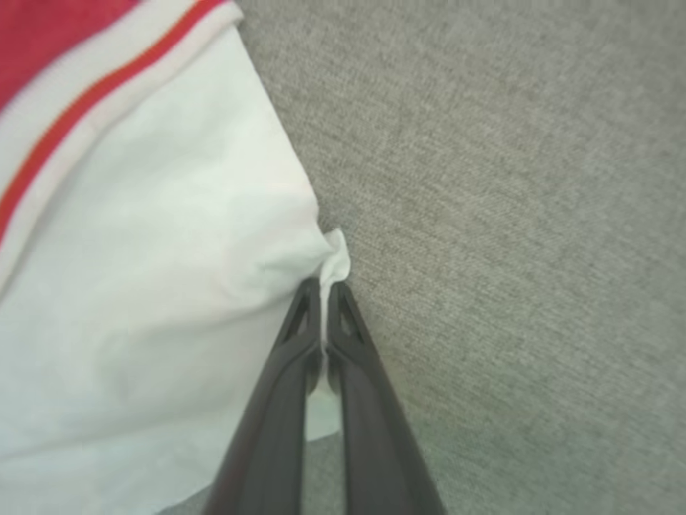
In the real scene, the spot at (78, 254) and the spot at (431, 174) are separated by 101 millimeters, point to point.
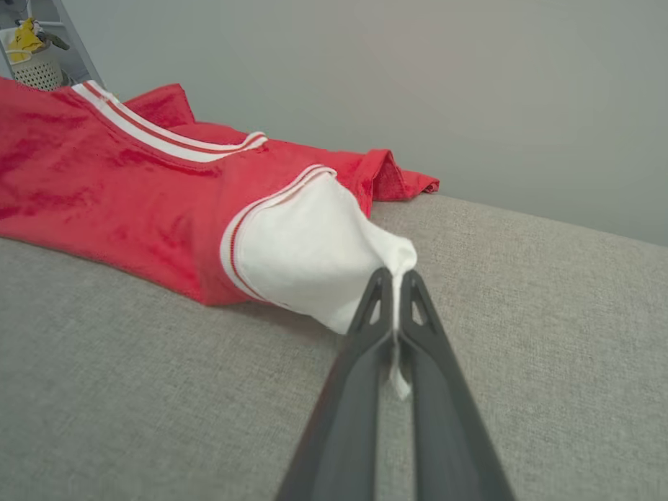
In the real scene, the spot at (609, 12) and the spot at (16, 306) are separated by 523 millimeters, point to point.
